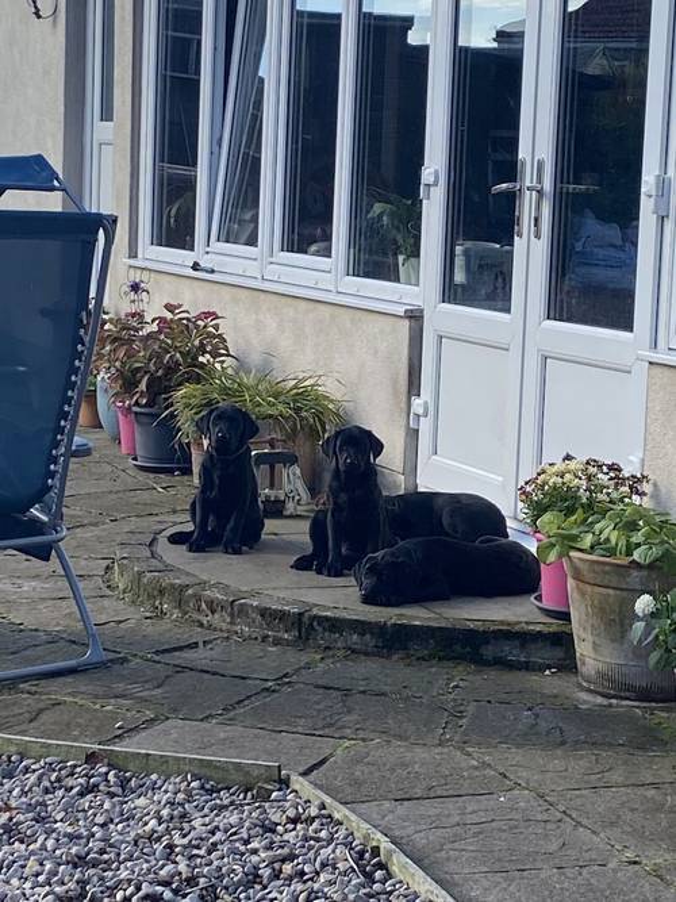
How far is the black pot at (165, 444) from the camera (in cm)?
773.8
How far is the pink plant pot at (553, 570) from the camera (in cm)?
499.6
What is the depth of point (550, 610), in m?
5.00
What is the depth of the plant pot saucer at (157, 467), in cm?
775.8
